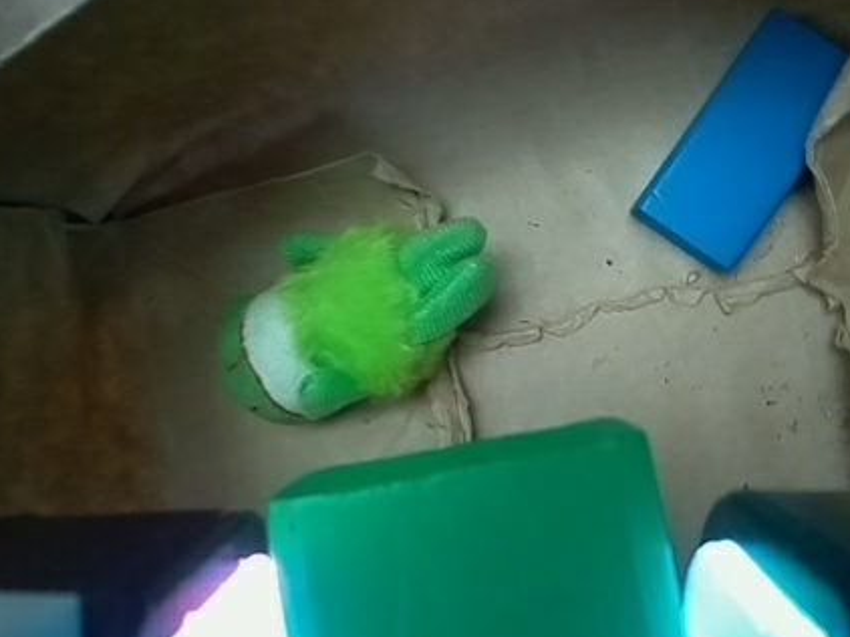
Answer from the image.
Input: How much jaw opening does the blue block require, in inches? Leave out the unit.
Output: 1.3
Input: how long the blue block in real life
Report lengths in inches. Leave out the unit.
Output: 2.8
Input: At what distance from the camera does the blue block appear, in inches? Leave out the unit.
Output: 7.1
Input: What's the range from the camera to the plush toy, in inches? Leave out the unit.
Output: 6.5
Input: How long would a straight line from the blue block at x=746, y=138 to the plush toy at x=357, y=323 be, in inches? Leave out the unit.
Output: 4.6
